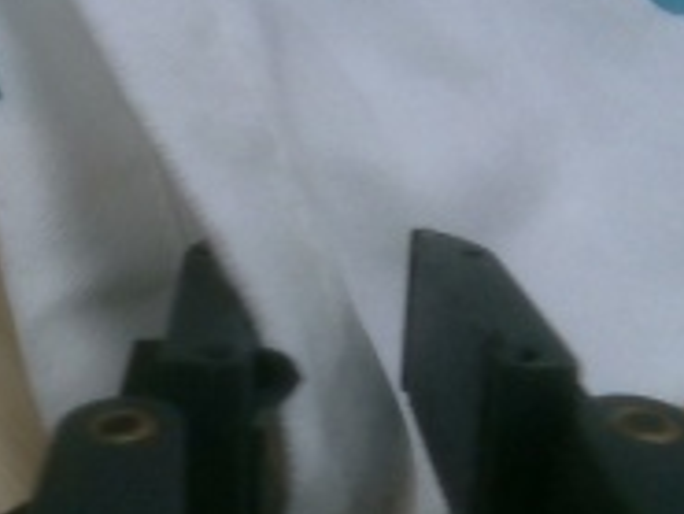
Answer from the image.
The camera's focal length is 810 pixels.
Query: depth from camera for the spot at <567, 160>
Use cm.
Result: Roughly 15.9 centimetres
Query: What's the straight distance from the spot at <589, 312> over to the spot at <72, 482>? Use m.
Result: Roughly 0.109 metres
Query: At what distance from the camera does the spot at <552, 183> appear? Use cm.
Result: Roughly 15.5 centimetres
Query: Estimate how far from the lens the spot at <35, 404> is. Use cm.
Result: Roughly 9.4 centimetres
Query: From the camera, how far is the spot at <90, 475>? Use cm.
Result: Roughly 6.1 centimetres
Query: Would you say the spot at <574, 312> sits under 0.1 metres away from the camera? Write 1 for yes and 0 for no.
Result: 0
